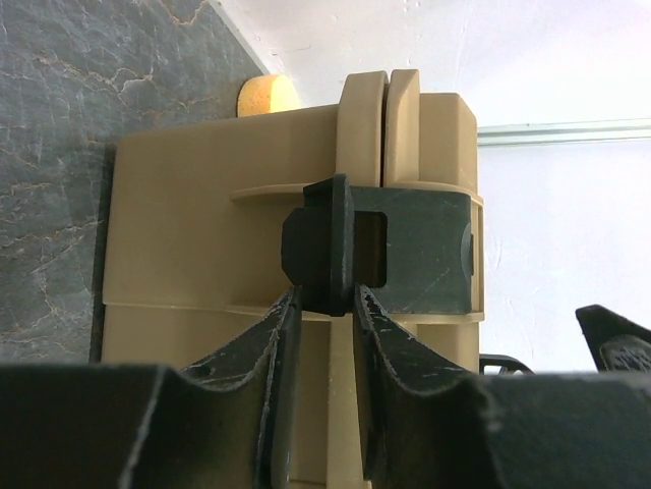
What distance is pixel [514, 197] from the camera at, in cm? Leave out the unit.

72.0

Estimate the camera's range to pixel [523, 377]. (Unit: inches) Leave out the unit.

1.3

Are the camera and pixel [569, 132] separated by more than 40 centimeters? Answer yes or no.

Yes

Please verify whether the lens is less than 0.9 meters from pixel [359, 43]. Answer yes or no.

Yes

